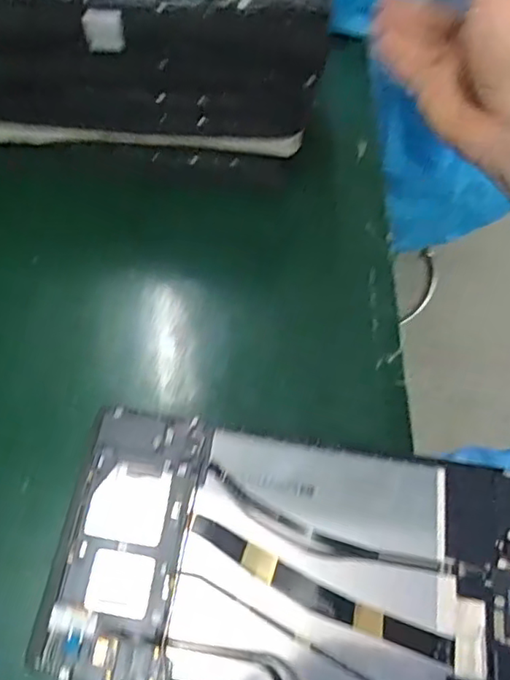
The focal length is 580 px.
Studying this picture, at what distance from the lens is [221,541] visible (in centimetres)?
30.1

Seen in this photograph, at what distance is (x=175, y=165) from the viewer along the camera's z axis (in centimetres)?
45.9

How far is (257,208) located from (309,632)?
32.2cm

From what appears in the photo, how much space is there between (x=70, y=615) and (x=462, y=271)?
3.956 feet

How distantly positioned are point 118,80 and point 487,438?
3.621 feet

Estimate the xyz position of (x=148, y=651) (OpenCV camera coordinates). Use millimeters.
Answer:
(-53, 155, 260)

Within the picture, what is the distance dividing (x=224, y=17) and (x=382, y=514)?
0.299 meters

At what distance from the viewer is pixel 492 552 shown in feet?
1.012

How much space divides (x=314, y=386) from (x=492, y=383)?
999mm

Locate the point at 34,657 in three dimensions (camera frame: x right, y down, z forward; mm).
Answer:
(-108, 156, 250)

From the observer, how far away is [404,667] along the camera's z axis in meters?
0.273

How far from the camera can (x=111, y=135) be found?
1.443 feet

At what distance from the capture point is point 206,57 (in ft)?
1.274

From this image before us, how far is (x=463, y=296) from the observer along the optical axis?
4.358 feet

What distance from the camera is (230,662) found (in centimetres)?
26.5

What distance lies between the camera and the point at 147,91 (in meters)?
0.412

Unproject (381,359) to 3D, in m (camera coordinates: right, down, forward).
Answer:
(0.078, 0.019, 0.401)
